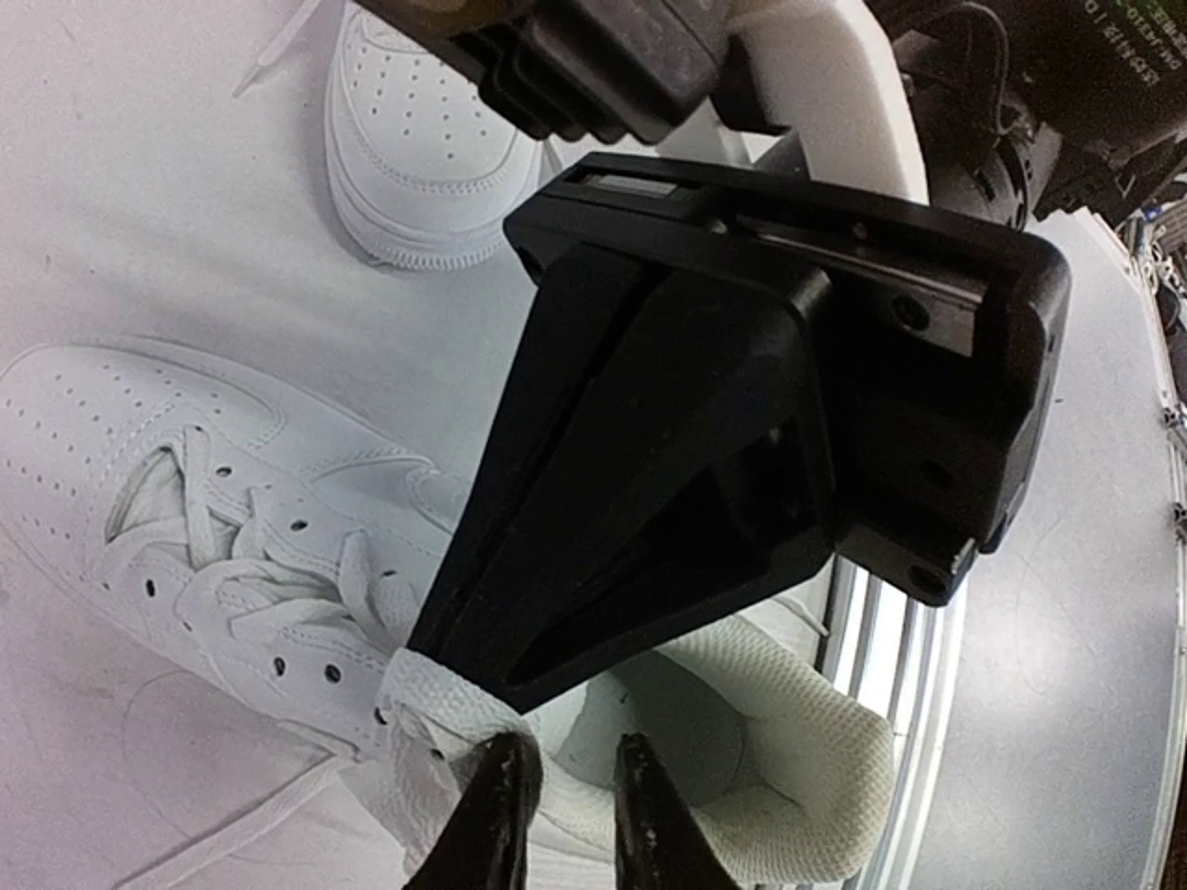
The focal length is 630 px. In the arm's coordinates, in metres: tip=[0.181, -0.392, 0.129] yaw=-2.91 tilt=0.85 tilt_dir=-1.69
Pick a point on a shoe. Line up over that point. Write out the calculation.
Shoe: at (431, 171)
Spot straight below the gripper: (448, 695)
Gap right in the picture ≈ -0.028 m
Gap up in the picture ≈ 0.170 m
Picture right, in the arm's axes = (cos(yaw), sin(yaw)) = (cos(-2.91), sin(-2.91)) = (-0.973, -0.230)
Picture up, in the arm's axes = (-sin(yaw), cos(yaw)) = (0.230, -0.973)
Move = gap right × picture right + gap up × picture up = -0.028 × (-0.973, -0.230) + 0.170 × (0.230, -0.973) = (0.066, -0.159) m
New position = tip + move = (0.181, -0.392) + (0.066, -0.159) = (0.247, -0.551) m
Length of the move = √(0.066² + (-0.159)²) = 0.172 m
Lined up before moving (within 0.02 m)? 0.172 ≥ 0.02, so no
